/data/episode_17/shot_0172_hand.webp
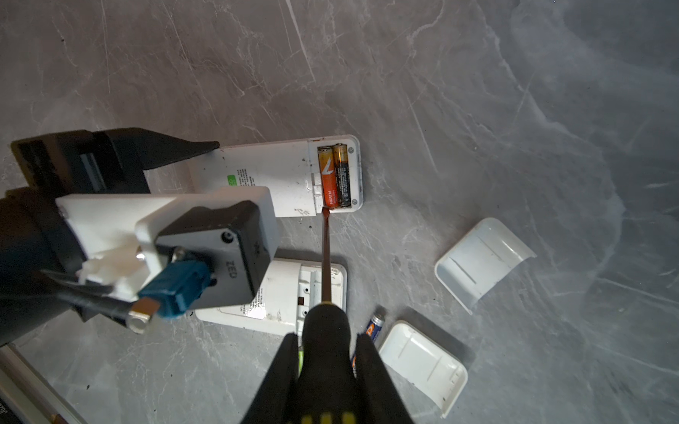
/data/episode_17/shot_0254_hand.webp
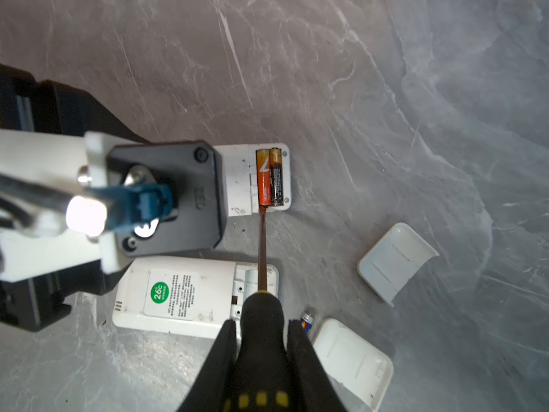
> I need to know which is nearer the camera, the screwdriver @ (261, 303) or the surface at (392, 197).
Of the screwdriver @ (261, 303) and the surface at (392, 197), the one in front from the camera's view is the screwdriver @ (261, 303).
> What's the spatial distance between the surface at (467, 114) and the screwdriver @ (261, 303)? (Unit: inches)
A string stretched from the surface at (467, 114) to the screwdriver @ (261, 303) would measure 10.3 in.
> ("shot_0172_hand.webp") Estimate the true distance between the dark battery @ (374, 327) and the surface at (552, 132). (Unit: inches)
The dark battery @ (374, 327) and the surface at (552, 132) are 7.0 in apart.
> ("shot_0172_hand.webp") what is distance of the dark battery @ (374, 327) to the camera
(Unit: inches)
The distance from the camera to the dark battery @ (374, 327) is 7.6 in.
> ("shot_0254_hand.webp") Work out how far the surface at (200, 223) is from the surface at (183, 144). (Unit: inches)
The real-world distance between the surface at (200, 223) and the surface at (183, 144) is approximately 0.9 in.
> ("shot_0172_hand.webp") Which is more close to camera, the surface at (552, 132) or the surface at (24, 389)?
Between the surface at (552, 132) and the surface at (24, 389), the one closer to the camera is the surface at (552, 132).
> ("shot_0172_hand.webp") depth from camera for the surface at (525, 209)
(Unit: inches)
The photo places the surface at (525, 209) at a depth of 7.3 in.
